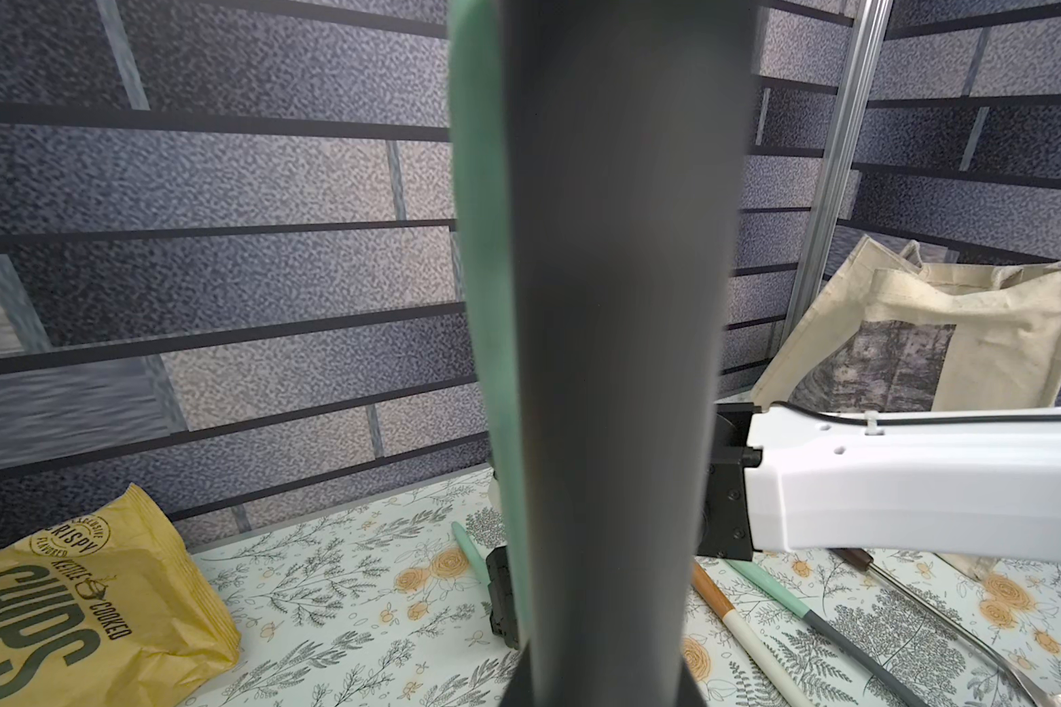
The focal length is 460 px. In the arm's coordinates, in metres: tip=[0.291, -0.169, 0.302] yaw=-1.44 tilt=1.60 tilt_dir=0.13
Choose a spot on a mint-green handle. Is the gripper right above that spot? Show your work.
Mint-green handle: pixel (801, 607)
Going straight down, the gripper lands: below the picture
Offset right in the picture ~ 0.208 m
Offset up in the picture ~ 0.250 m
Picture right, in the arm's axes = (cos(yaw), sin(yaw)) = (cos(-1.44), sin(-1.44)) = (0.130, -0.991)
Picture up, in the arm's axes = (-sin(yaw), cos(yaw)) = (0.991, 0.130)
Move = offset right * picture right + offset up * picture up = 0.208 * (0.130, -0.991) + 0.250 * (0.991, 0.130) = (0.275, -0.174) m
New position = tip + move = (0.291, -0.169) + (0.275, -0.174) = (0.566, -0.343) m
Length of the move = sqrt(0.275**2 + (-0.174)**2) = 0.325 m
Lined up (within 0.02 m)? 0.325 >= 0.02, so no
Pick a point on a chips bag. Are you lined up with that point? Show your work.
Chips bag: pixel (85, 627)
Going straight down, the gripper lands: below the picture
Offset right in the picture ~ -0.356 m
Offset up in the picture ~ 0.161 m
Picture right, in the arm's axes = (cos(yaw), sin(yaw)) = (cos(-1.44), sin(-1.44)) = (0.130, -0.991)
Picture up, in the arm's axes = (-sin(yaw), cos(yaw)) = (0.991, 0.130)
Move = offset right * picture right + offset up * picture up = -0.356 * (0.130, -0.991) + 0.161 * (0.991, 0.130) = (0.113, 0.374) m
New position = tip + move = (0.291, -0.169) + (0.113, 0.374) = (0.404, 0.205) m
Length of the move = sqrt(0.113**2 + 0.374**2) = 0.391 m
Lined up (within 0.02 m)? 0.391 >= 0.02, so no
